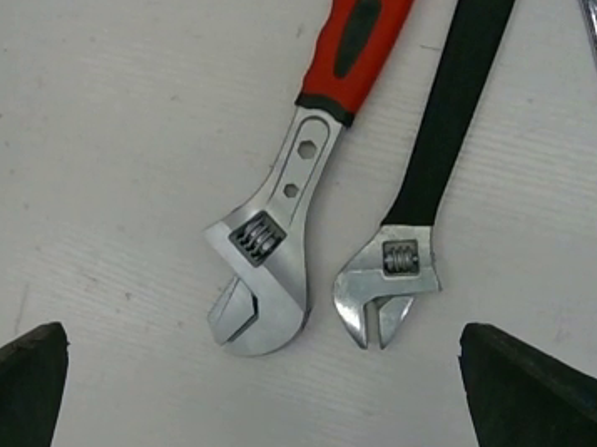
Question: To move the black-handled adjustable wrench at (442, 143) toward the middle of the image, do I slide it right or left?
1: left
2: right
Answer: 1

Question: Scanning the photo bottom row first and moving up, which gets encountered later, the black-handled adjustable wrench at (442, 143) or the red-handled adjustable wrench at (348, 42)?
1: the red-handled adjustable wrench
2: the black-handled adjustable wrench
Answer: 1

Question: To centre the black-handled adjustable wrench at (442, 143) in the shot, which way should the camera pan, right or left?
1: left
2: right
Answer: 2

